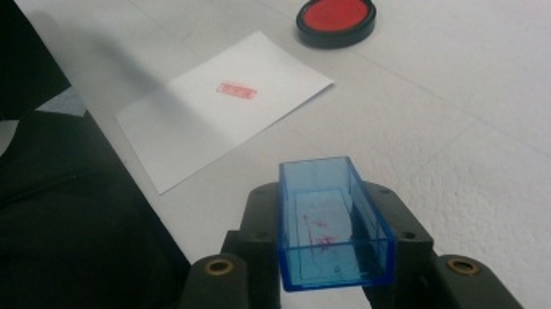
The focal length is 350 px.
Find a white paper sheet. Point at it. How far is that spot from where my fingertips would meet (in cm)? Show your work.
Where the fingertips would meet: at (315, 211), depth ≈ 11.2 cm
White paper sheet: at (185, 124), depth ≈ 27.2 cm
Ahead = object depth − fingertip depth = 27.2 − 11.2 = 16.0 cm
Right of the fingertips ≈ -8.9 cm
Down from the fingertips ≈ -5.9 cm
Total distance = √(ahead² + right² + down²) = √(16.0² + (-8.9)² + (-5.9)²) = 19.2 cm
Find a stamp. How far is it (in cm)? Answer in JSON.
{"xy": [229, 88], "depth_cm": 28.7}
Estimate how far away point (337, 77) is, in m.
0.273
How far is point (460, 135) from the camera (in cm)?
22.3
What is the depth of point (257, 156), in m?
0.241
